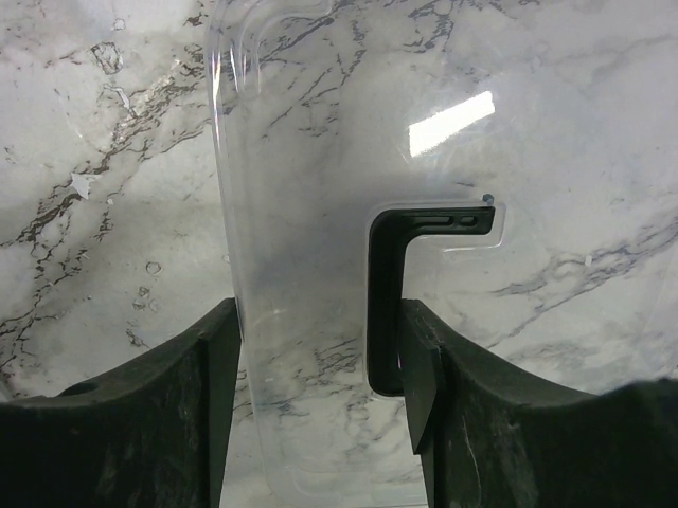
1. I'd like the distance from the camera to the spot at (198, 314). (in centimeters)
16.7 cm
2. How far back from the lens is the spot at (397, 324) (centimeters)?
14.6 cm
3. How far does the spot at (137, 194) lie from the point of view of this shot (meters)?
0.144 m
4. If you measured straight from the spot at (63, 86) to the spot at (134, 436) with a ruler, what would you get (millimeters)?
117 mm
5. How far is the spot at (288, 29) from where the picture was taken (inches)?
4.9 in
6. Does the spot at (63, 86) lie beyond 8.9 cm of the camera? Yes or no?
yes
